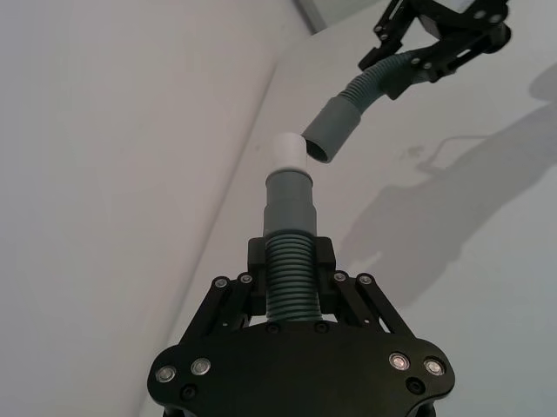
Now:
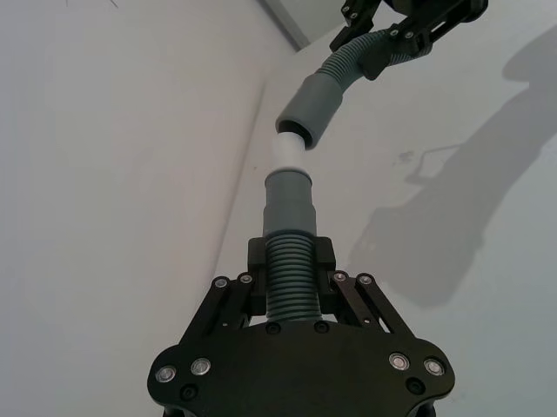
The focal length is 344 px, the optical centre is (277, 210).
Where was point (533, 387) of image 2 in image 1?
[525, 403]
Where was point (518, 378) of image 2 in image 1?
[509, 391]
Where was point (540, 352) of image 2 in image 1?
[538, 369]
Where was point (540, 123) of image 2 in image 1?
out of view
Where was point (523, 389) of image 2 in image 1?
[513, 404]
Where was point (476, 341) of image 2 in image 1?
[470, 348]
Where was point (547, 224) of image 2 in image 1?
out of view
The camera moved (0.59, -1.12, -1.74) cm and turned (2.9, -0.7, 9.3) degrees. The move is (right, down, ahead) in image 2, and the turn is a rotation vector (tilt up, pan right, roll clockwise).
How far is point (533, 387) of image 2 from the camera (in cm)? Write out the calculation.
Match in image 1: (525, 403)
Lens distortion: small
Without the rotation = (525, 403) rotated by (-2.9, 0.7, -9.3) degrees = (569, 383)
Parallax in x = 569 - 533 = 36 px
Pixels from centre = 569 - 277 = 292 px
Depth = (focal length · move right - pixels from centre · move ahead) / parallax = (344 · 0.59 - 292 · (-1.74)) / 36 = (202.96 - (-508.08)) / 36 = 711.04 / 36 = 19.8 cm
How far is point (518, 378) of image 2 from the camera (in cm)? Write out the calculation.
Match in image 1: (509, 391)
Lens distortion: small
Without the rotation = (509, 391) rotated by (-2.9, 0.7, -9.3) degrees = (550, 373)
Parallax in x = 550 - 518 = 32 px
Pixels from centre = 550 - 277 = 273 px
Depth = (focal length · move right - pixels from centre · move ahead) / parallax = (344 · 0.59 - 273 · (-1.74)) / 32 = (202.96 - (-475.02)) / 32 = 677.98 / 32 = 21.2 cm
